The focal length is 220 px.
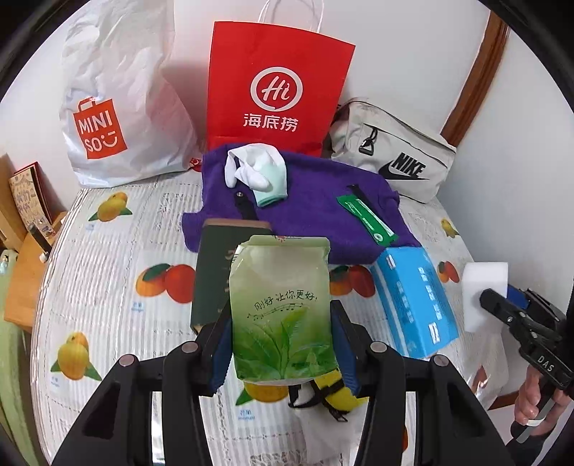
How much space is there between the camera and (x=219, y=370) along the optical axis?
0.075m

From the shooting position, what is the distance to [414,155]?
0.399 meters

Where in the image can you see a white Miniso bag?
[115, 104]

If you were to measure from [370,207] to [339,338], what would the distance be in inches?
14.29

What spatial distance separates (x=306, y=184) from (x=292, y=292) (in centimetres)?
32.6

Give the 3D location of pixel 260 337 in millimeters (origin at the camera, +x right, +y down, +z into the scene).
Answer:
(-11, 42, 99)

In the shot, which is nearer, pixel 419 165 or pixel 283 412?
pixel 283 412

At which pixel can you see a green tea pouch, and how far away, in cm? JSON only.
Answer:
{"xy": [282, 308], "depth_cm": 10.5}

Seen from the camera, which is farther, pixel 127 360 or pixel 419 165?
pixel 419 165

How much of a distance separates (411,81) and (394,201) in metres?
0.381

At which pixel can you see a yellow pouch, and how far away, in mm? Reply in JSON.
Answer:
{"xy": [339, 394], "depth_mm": 184}

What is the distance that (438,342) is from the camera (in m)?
0.206

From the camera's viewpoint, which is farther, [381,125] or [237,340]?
[381,125]

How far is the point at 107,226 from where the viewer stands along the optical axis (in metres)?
0.261

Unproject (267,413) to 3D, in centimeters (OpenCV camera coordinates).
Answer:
(-1.6, 17.1, 18.3)

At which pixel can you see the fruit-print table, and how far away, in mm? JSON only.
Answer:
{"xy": [108, 287], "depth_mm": 215}

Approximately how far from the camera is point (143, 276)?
0.780 feet

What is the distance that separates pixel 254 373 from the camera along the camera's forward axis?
0.094 meters

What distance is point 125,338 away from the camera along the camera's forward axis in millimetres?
190

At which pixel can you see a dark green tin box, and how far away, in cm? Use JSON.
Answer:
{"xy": [215, 272], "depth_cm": 19.8}

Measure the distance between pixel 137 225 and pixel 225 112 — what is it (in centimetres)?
23.7

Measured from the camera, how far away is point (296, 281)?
110 millimetres
